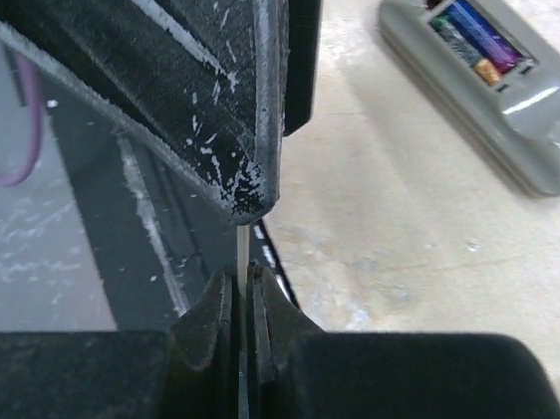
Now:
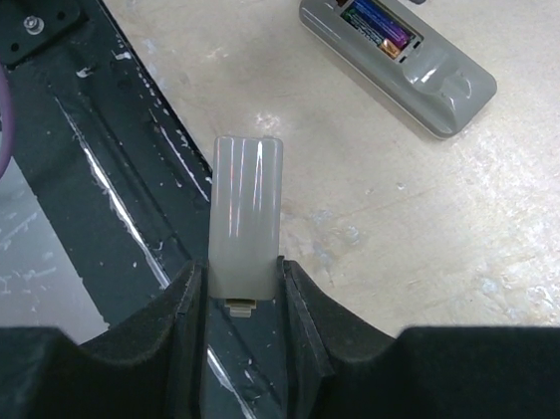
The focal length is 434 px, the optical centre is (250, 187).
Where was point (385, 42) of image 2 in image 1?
[482, 62]
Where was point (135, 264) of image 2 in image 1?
[153, 277]
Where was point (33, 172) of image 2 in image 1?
[73, 163]
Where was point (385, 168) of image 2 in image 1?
[456, 221]
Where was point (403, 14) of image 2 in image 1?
[514, 27]
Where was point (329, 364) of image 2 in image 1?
on the gripper
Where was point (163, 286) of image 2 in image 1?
[180, 305]
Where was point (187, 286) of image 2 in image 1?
on the gripper
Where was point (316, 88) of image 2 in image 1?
[385, 109]
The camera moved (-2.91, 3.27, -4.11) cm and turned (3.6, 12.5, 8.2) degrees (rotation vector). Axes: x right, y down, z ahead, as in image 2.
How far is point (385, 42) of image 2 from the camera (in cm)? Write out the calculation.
Same point in image 1: (482, 62)
Lens distortion: small
Without the rotation = (482, 62) rotated by (-3.6, -12.5, -8.2) degrees = (353, 78)
Shift in y = 78 - 42 = 36 px
Pixels from centre = 78 - 187 = -109 px
Depth = (focal length * move down - pixels from centre * move ahead) / shift = (434 * 3.27 - (-109) * (-4.11)) / 36 = (1419.18 - 447.99) / 36 = 971.19 / 36 = 27.0 cm
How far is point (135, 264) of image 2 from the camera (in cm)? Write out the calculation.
Same point in image 1: (153, 277)
Lens distortion: small
Without the rotation = (153, 277) rotated by (-3.6, -12.5, -8.2) degrees = (62, 335)
Shift in x = 62 - 135 = -73 px
Pixels from centre = 62 - 250 = -188 px
Depth = (focal length * move right - pixels from centre * move ahead) / shift = (434 * (-2.91) - (-188) * (-4.11)) / (-73) = (-1262.94 - 772.68) / (-73) = -2035.62 / (-73) = 27.9 cm
